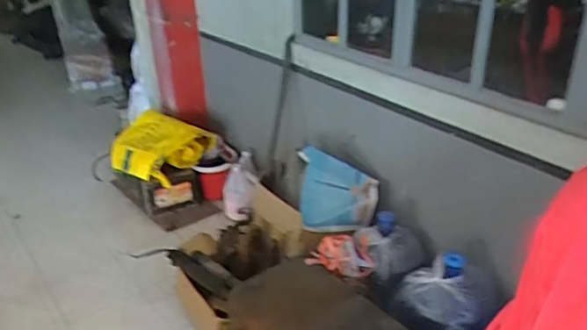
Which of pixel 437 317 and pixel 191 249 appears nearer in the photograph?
pixel 437 317

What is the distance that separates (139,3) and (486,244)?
77.16 inches

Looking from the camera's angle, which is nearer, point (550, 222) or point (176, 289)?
point (550, 222)

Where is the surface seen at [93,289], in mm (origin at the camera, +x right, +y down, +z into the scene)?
(-788, 490, 2086)

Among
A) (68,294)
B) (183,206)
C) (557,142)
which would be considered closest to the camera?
(557,142)

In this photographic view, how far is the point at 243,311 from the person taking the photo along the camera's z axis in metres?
1.50

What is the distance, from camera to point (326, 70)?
6.249ft

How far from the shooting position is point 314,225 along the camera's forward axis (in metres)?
1.85

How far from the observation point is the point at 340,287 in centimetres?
161.7

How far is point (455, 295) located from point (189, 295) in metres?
0.95

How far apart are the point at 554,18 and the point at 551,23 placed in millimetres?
66

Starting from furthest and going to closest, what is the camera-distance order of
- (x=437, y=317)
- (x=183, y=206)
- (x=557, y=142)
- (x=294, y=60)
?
(x=183, y=206) > (x=294, y=60) > (x=437, y=317) > (x=557, y=142)

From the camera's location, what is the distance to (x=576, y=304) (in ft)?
0.81

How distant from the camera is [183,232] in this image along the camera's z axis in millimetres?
2434

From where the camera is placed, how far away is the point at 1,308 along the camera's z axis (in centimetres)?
204.5

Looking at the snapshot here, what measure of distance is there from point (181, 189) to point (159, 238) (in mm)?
265

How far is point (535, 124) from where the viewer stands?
134.2cm

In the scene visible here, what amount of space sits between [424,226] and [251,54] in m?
1.23

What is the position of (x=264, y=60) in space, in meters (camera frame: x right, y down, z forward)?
(-0.130, -0.477, 2.405)

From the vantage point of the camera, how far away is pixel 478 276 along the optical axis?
1.54 meters

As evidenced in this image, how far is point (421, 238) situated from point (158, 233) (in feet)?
4.09

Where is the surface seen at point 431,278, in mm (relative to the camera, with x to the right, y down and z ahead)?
(418, 343, 1597)

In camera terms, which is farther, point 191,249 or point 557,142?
point 191,249
